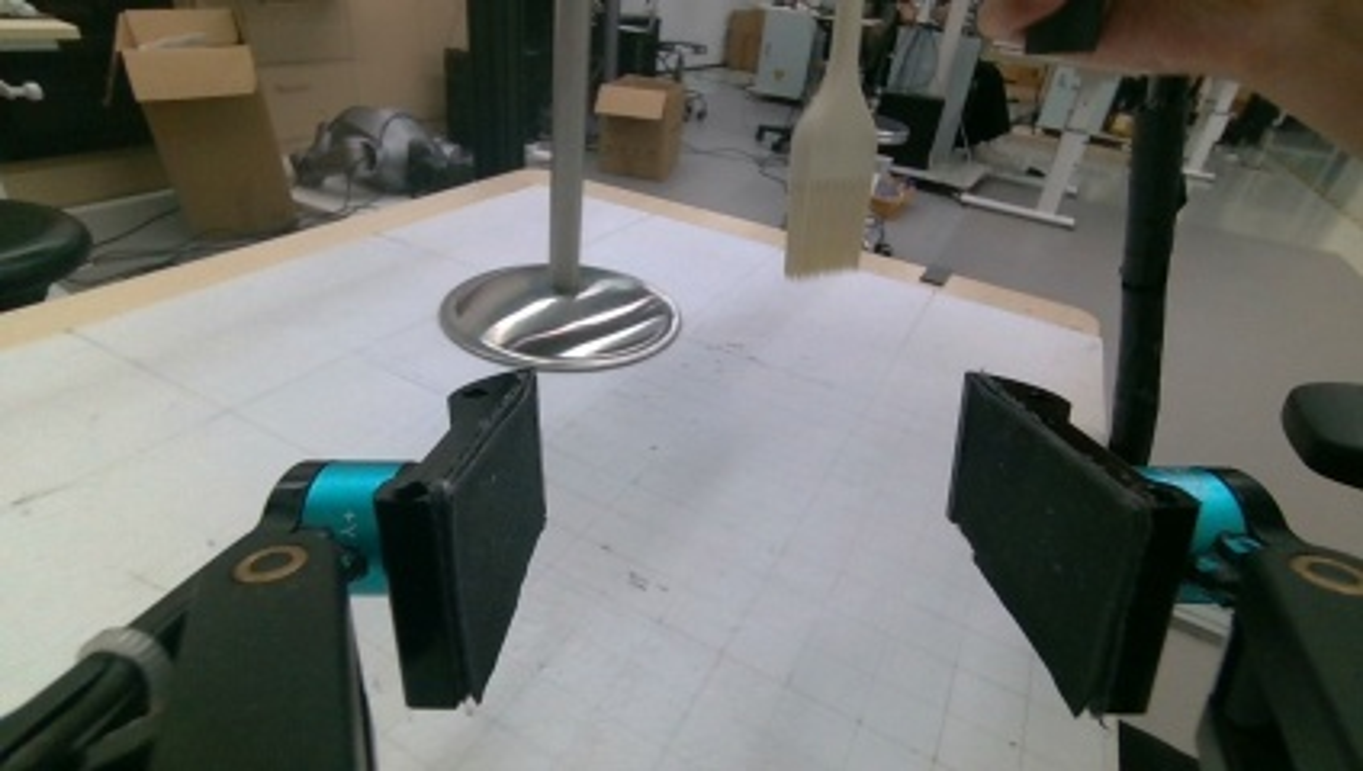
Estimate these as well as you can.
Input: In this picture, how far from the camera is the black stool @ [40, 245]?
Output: 91.8 cm.
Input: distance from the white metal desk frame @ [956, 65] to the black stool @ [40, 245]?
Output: 338.8 cm.
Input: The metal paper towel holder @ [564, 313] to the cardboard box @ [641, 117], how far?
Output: 266.8 cm.
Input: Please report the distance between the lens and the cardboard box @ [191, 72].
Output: 175.8 cm.
